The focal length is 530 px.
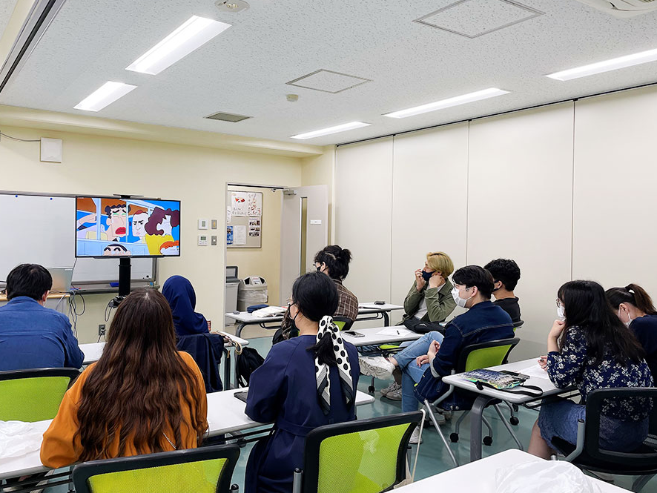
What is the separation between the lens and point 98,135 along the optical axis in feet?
20.6

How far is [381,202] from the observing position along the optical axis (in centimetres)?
678

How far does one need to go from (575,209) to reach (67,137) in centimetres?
554

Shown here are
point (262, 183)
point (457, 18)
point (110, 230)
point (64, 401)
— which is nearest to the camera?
point (64, 401)

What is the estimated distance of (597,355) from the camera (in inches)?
99.5

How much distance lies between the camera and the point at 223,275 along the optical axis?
728 centimetres

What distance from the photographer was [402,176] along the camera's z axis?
256 inches

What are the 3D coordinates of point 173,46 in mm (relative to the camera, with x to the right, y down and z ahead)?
(-1066, -1373, 3555)

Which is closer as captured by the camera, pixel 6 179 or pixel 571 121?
pixel 571 121

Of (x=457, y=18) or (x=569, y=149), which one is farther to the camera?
(x=569, y=149)

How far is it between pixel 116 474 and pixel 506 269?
380 centimetres

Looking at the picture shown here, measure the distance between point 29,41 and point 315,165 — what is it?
5.29m

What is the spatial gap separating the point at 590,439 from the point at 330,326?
4.50 ft

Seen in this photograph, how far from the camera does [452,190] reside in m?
5.87

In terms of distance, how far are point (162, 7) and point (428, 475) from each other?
311 cm

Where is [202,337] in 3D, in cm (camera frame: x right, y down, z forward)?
(-83, 60, 344)

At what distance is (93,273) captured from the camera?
6168 mm

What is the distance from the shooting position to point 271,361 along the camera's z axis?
1.94 meters

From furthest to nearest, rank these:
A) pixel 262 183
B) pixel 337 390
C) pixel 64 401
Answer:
pixel 262 183
pixel 337 390
pixel 64 401

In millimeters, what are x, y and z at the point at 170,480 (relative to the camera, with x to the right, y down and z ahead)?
(-416, 617, 1385)

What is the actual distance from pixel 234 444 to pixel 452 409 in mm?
2168

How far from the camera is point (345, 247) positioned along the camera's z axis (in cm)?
743

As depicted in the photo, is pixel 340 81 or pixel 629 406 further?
pixel 340 81
